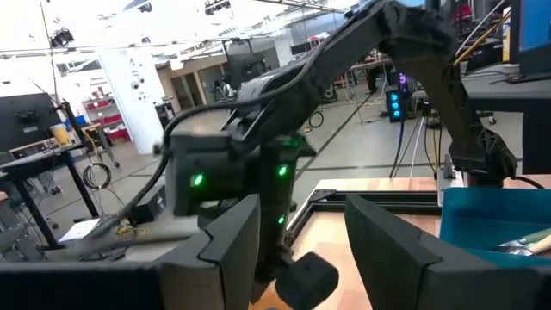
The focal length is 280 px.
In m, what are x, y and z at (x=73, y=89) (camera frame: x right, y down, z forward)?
(-3.658, -1.224, 4.938)

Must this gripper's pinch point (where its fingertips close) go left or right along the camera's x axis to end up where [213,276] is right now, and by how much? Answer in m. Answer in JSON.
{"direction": "left", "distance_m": 0.023}

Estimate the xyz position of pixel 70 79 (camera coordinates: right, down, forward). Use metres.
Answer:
(-3.688, -1.382, 4.894)

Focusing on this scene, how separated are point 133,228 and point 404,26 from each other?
315.3 cm

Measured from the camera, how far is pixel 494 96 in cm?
78.1

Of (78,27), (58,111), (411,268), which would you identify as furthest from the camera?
(78,27)

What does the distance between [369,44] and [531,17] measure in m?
0.645

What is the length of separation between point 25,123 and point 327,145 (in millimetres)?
3214

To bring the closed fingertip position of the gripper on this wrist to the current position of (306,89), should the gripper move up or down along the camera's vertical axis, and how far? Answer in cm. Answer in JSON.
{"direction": "up", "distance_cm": 8.6}

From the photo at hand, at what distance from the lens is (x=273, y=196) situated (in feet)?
0.922

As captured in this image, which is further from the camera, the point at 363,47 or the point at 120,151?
the point at 120,151

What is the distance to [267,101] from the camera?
0.846ft

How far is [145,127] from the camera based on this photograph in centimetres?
543.9

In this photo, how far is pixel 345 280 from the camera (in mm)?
473

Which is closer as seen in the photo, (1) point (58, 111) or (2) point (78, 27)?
(1) point (58, 111)

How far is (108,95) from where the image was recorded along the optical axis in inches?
209.53

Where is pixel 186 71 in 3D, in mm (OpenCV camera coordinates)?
(-1838, -1718, 5579)

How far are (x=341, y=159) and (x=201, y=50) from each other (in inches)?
149.63

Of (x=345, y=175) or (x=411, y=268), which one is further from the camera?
(x=345, y=175)

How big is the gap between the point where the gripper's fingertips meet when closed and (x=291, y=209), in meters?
0.209

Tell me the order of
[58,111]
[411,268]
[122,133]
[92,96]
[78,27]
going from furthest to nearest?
[122,133] → [92,96] → [78,27] → [58,111] → [411,268]

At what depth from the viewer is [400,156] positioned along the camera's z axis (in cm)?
294.5

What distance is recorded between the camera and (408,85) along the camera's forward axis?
3.992m

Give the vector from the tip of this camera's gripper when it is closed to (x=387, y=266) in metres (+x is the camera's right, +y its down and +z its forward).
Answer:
(0.019, 0.010, -0.036)

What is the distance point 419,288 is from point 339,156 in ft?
11.097

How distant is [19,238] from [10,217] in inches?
7.33

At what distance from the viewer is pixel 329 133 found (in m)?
4.335
